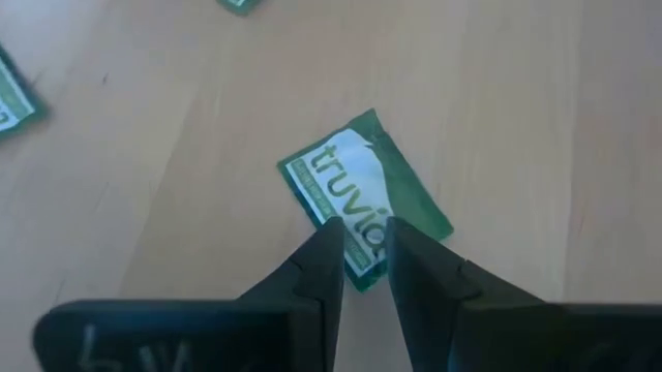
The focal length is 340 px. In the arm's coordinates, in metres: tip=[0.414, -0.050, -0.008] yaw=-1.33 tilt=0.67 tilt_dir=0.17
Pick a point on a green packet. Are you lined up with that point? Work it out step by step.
Green packet: pixel (353, 181)
Spot straight below the gripper: (363, 241)
Offset right in the picture ≈ -0.003 m
Offset up in the picture ≈ 0.020 m
Picture right, in the arm's axes = (cos(yaw), sin(yaw)) = (cos(-1.33), sin(-1.33)) = (0.238, -0.971)
Picture up, in the arm's axes = (-sin(yaw), cos(yaw)) = (0.971, 0.238)
Move = offset right * picture right + offset up * picture up = -0.003 * (0.238, -0.971) + 0.020 * (0.971, 0.238) = (0.019, 0.008) m
Target = tip + move = (0.414, -0.050) + (0.019, 0.008) = (0.433, -0.042) m
Distance to move = sqrt(0.019^2 + 0.008^2) = 0.021 m
Lined up (within 0.02 m)? 0.021 >= 0.02, so no
